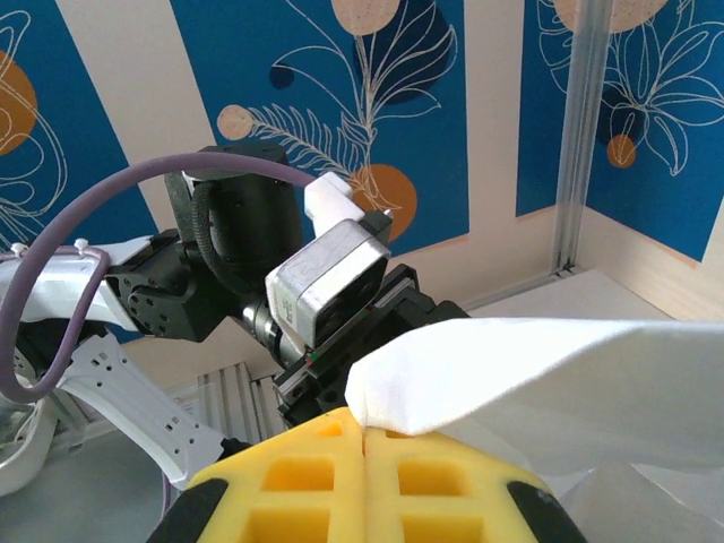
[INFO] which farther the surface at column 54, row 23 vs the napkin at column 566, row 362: The surface at column 54, row 23
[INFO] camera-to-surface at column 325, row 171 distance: 71.7 cm
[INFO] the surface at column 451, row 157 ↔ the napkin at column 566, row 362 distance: 76.1 cm
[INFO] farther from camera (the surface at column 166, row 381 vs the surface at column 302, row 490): The surface at column 166, row 381
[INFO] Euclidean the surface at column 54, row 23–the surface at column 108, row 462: 62.7 cm
